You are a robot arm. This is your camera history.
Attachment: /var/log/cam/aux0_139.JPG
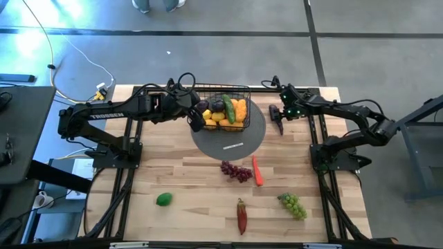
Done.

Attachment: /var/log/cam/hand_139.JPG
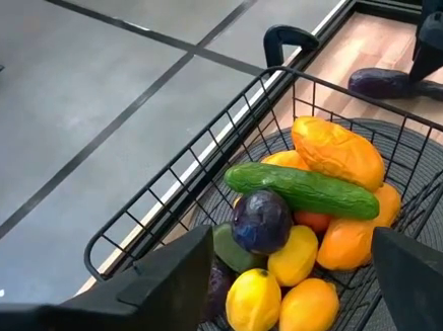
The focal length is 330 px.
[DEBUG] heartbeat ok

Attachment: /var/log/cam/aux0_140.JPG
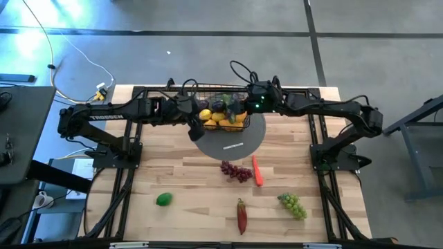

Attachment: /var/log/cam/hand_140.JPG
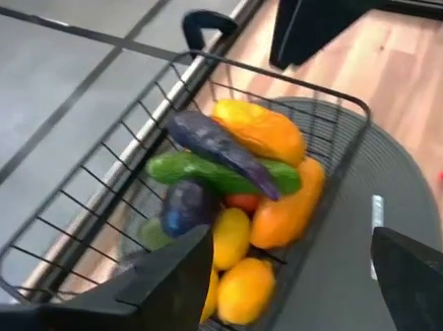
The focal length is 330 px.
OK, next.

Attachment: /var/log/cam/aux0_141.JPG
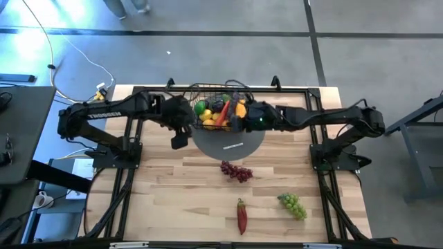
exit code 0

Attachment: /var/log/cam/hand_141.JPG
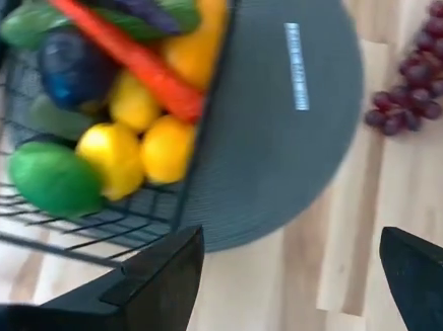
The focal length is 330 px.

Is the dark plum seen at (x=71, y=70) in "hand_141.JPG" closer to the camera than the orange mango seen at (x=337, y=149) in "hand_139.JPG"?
yep
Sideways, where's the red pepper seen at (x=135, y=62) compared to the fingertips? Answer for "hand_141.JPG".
left: 0.119 meters
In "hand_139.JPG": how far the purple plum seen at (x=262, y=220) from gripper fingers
roughly 0.195 meters
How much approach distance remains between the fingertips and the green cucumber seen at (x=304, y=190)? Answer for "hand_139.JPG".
roughly 0.212 meters
